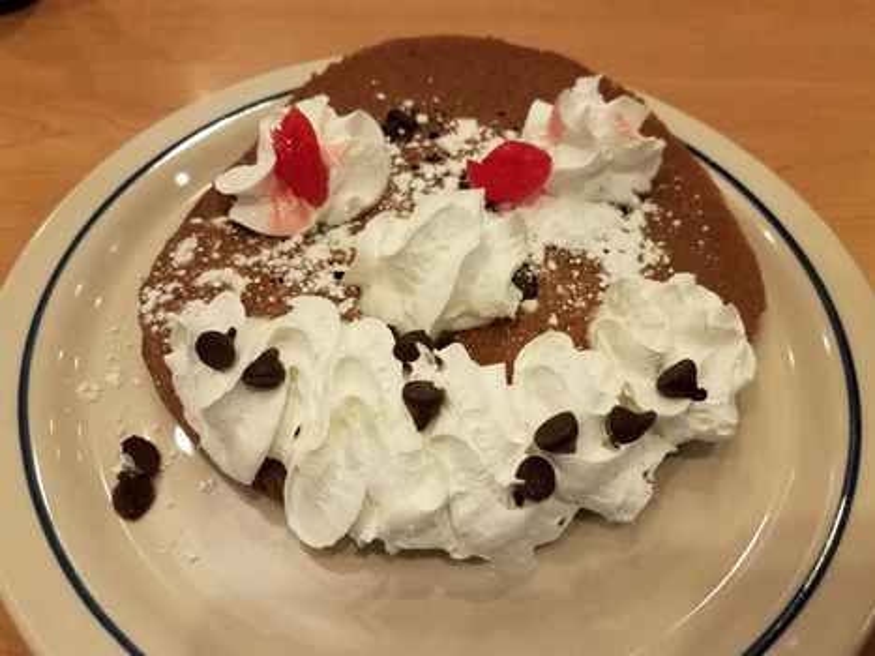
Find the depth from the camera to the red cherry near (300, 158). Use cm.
36.5 centimeters

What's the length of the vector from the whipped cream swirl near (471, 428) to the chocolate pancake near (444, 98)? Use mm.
114 millimeters

